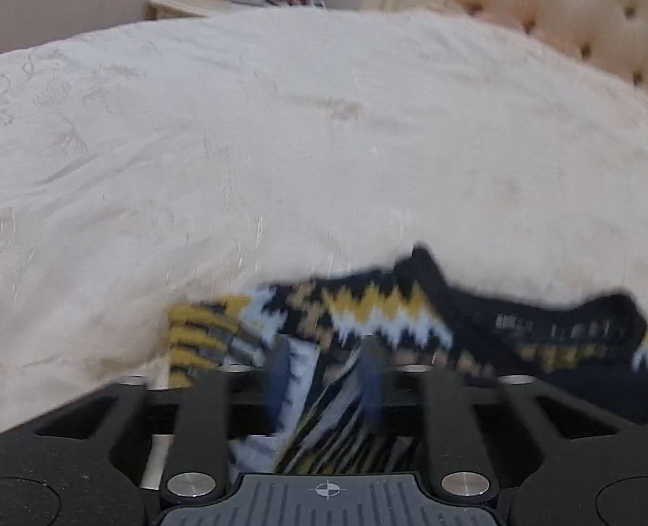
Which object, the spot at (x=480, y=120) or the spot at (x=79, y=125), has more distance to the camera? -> the spot at (x=480, y=120)
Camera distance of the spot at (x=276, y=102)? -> 42.1 cm
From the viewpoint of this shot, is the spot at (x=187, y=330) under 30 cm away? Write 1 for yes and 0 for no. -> 1
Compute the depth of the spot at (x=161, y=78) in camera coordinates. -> 41.0 cm
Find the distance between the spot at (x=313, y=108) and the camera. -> 43.3 cm
